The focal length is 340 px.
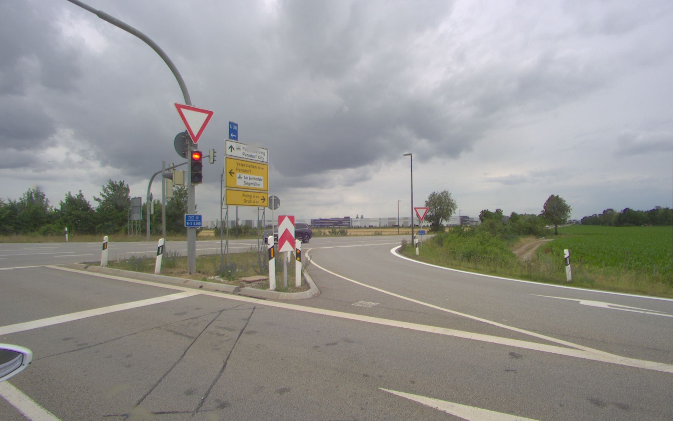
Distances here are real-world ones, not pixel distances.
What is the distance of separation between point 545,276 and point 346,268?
646cm

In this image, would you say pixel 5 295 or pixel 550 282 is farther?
pixel 550 282

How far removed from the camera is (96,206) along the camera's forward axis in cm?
4022

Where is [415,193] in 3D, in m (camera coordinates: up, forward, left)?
(1.73, 26.35, -5.98)

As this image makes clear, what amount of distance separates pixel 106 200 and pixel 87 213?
2.35m

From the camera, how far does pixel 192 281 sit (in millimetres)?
8203

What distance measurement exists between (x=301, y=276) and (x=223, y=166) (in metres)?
6.34

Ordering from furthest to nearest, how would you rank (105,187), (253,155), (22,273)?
(105,187) > (253,155) > (22,273)

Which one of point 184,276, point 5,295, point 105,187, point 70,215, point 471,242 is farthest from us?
point 105,187

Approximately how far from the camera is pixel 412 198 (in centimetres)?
2642

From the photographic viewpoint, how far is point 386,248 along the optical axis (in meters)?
26.9

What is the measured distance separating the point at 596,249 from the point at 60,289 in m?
39.8

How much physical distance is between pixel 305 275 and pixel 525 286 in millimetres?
6069

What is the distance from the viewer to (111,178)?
134ft

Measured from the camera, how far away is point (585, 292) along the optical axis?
8.59 m

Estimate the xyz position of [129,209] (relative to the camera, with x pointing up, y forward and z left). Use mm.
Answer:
(800, 39526, 23843)

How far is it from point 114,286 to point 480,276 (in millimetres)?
10742

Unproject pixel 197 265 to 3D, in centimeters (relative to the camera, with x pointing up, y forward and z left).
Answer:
(-159, 1176, 476)

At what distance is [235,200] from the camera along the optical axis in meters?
12.6

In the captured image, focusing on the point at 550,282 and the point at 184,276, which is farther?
the point at 550,282

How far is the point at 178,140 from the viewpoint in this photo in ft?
32.8

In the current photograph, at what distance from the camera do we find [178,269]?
10328mm

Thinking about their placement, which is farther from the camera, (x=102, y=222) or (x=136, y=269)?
(x=102, y=222)
